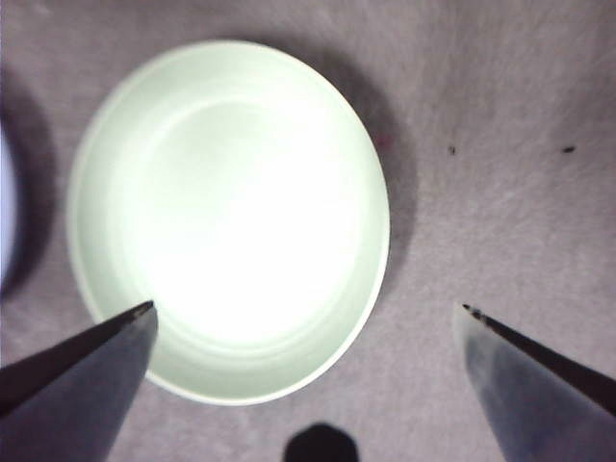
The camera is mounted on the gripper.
Query: how far away is the surface at (366,159) from the camera in this shot
Report lengths in metres. No need to be exact. Leave out the unit.
Result: 0.23
Query: For this image, is the camera closer to the surface at (488,383) or not, when compared with the green plate seen at (231,217)? (yes/no)
Result: Yes
Query: Say the depth of the surface at (5,291). Report lengths in metres. No need to be exact. Leave out the unit.
Result: 0.33
Query: what depth is the surface at (213,86) at
Report lengths in metres. No need to be exact. Leave out the unit.
Result: 0.26
Query: If you measured straight from the surface at (539,332) to the green plate seen at (231,217) with a ruler, what would you get, in metres? No need to be exact. Leave out the unit.
Result: 0.18
